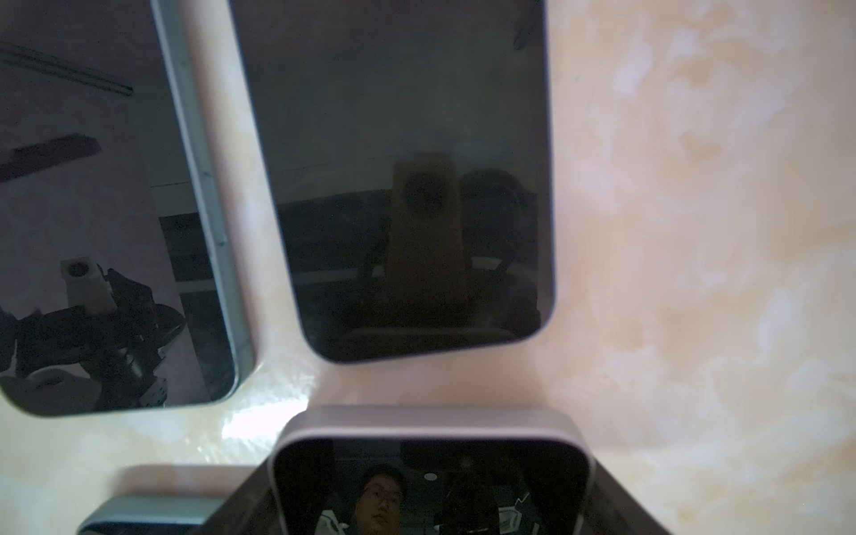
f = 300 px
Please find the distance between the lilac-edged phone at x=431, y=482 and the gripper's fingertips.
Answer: Approx. 0.7 in.
